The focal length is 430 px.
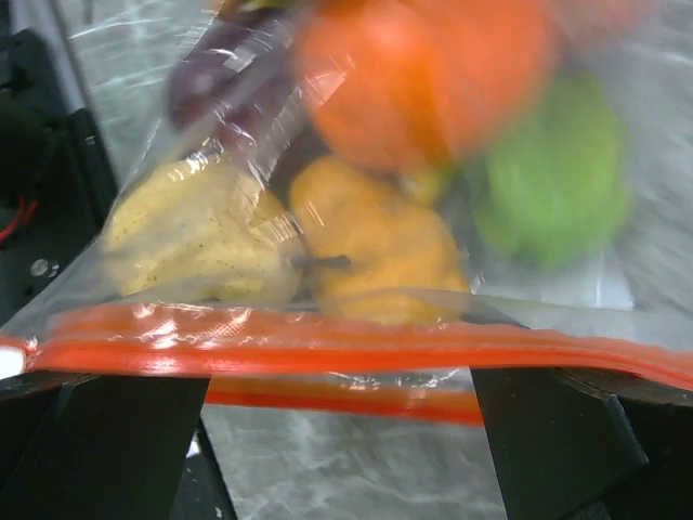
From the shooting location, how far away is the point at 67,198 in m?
0.259

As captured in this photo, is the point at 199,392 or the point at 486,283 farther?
the point at 486,283

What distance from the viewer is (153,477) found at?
4.06 inches

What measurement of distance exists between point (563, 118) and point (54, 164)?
0.295m

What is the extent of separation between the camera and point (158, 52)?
27.9cm

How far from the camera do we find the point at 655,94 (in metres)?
0.195

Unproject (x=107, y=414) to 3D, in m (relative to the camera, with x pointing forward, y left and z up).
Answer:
(0.084, 0.049, -0.031)

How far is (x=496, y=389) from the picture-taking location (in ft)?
0.380

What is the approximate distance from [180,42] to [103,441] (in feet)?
0.885

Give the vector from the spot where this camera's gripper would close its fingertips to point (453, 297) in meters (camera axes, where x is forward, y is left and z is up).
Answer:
(0.038, -0.049, 0.001)

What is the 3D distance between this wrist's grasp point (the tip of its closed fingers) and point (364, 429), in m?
0.079

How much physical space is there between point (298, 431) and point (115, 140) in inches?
8.51

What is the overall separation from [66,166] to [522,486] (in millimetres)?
298

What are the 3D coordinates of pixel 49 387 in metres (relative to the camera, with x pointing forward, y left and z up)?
(0.073, 0.053, -0.022)

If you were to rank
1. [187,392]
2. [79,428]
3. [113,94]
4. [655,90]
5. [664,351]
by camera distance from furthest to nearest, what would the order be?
1. [113,94]
2. [655,90]
3. [664,351]
4. [187,392]
5. [79,428]

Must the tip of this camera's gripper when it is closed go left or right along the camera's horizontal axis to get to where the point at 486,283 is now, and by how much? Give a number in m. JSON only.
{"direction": "right", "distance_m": 0.066}

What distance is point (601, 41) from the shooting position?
8.11 inches

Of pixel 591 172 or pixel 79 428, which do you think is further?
pixel 591 172

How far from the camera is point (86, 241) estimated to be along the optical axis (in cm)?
24.9

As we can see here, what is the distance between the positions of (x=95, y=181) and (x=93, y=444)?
0.233 meters

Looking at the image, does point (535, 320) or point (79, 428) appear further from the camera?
point (535, 320)

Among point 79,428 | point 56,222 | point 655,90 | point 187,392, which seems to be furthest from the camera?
point 56,222

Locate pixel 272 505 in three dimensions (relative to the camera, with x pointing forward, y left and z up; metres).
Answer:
(0.202, 0.039, -0.118)

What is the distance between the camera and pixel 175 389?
11.5 centimetres

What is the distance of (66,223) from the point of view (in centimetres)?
25.6

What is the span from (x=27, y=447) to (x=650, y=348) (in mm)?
204

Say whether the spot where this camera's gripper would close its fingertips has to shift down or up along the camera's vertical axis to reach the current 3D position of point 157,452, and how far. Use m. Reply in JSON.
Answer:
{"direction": "down", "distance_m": 0.030}
